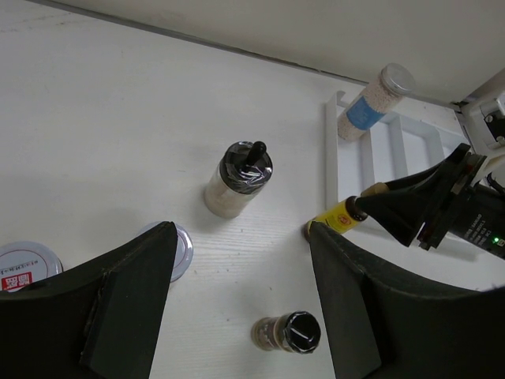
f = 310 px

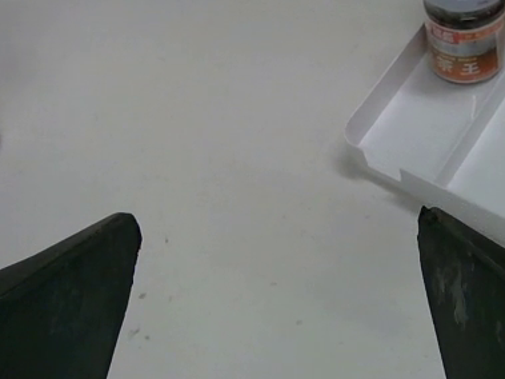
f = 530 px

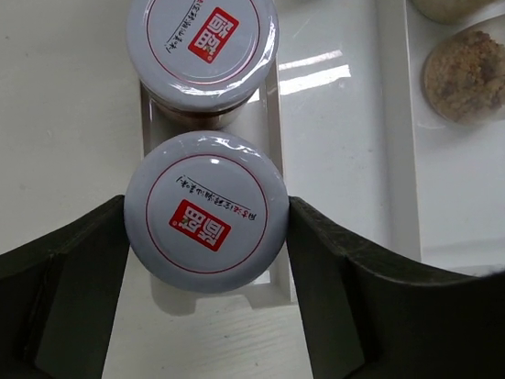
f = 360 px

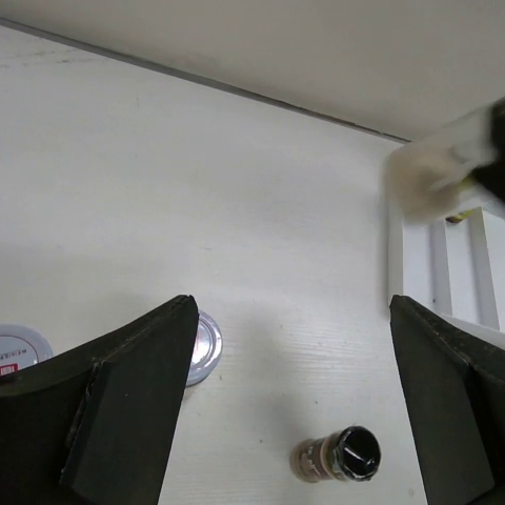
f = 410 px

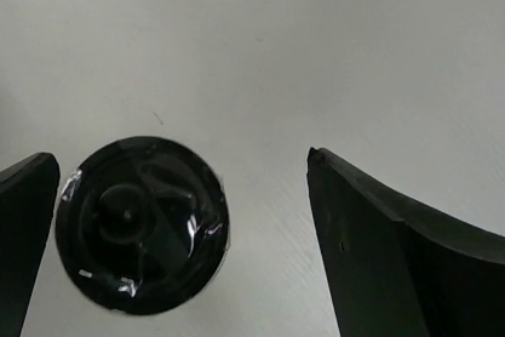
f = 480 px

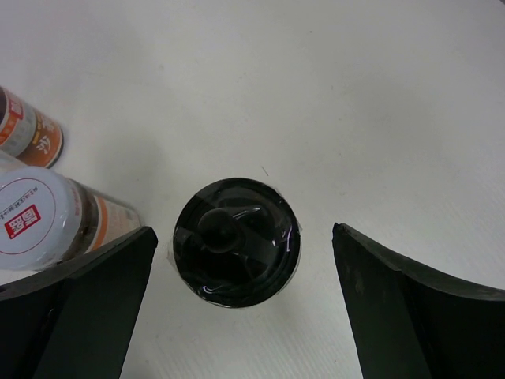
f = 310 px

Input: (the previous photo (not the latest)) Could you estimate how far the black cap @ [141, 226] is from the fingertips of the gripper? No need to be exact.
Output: 3 cm.
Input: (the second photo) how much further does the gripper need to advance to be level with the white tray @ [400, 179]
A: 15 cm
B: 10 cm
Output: A
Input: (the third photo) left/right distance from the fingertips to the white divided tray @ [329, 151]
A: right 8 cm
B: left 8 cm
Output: A
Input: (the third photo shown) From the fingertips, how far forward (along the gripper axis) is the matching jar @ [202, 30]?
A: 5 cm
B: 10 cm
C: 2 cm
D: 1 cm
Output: A
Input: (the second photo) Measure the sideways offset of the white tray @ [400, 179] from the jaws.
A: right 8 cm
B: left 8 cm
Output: A
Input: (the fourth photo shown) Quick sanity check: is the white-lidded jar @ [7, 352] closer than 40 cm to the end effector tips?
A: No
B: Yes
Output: B
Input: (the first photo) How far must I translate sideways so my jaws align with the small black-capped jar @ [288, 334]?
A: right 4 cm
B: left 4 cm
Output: A
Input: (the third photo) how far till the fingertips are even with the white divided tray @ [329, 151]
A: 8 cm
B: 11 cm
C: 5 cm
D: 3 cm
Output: A
